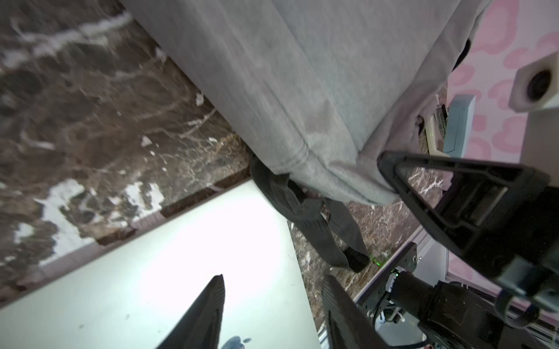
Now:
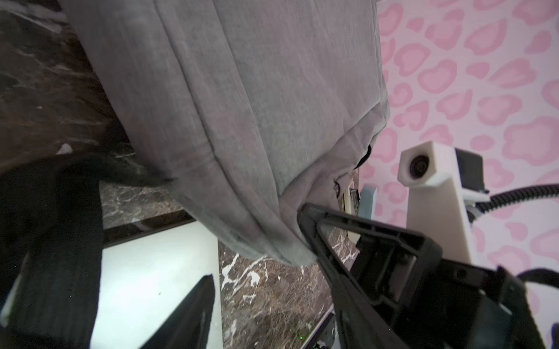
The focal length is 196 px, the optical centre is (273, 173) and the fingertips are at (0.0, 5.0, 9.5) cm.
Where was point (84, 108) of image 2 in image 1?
[145, 103]
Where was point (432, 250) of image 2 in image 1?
[532, 180]
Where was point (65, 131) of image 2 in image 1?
[140, 126]
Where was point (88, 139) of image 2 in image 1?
[157, 128]
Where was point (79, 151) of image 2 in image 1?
[156, 140]
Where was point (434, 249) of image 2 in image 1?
[536, 179]
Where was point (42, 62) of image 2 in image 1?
[108, 75]
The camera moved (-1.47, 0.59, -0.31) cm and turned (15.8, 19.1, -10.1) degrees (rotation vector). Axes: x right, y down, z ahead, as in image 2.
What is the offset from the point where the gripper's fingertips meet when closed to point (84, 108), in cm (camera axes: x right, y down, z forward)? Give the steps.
Same point in image 1: (145, 103)
Lens distortion: small
Without the rotation = (145, 103) rotated by (-15.8, -19.1, 10.1) degrees = (56, 115)
Shift in x = 56 - 84 = -28 px
Pixels from centre = 56 - 273 = -217 px
Depth = (focal length · move right - pixels from centre · move ahead) / shift = (196 · (-1.47) - (-217) · (-0.31)) / (-28) = (-288.12 - 67.27) / (-28) = -355.39 / (-28) = 12.7 cm
Right of the camera ≈ -12.3 cm
Down from the camera ≈ -4.0 cm
Offset = (right, down, depth) - fingertips = (-12.3, -4.0, 12.7) - (0.0, 5.0, 9.5) = (-12.3, -9.0, 3.2) cm
If I closed now, would that point be between the fingertips? no
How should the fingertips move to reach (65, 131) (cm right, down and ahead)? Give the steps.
Same point in image 1: (140, 126)
Lens distortion: small
Without the rotation = (140, 126) rotated by (-15.8, -19.1, 10.1) degrees = (34, 139)
Shift in x = 34 - 65 = -31 px
Pixels from centre = 34 - 273 = -239 px
Depth = (focal length · move right - pixels from centre · move ahead) / shift = (196 · (-1.47) - (-239) · (-0.31)) / (-31) = (-288.12 - 74.09) / (-31) = -362.21 / (-31) = 11.7 cm
Right of the camera = (x - centre x) · depth / focal length = (65 - 273) · 11.7 / 196 = -12.4 cm
Down from the camera = (y - centre y) · depth / focal length = (131 - 173) · 11.7 / 196 = -2.5 cm
Offset = (right, down, depth) - fingertips = (-12.4, -2.5, 11.7) - (0.0, 5.0, 9.5) = (-12.4, -7.5, 2.2) cm
If I closed now, would that point be between the fingertips? no
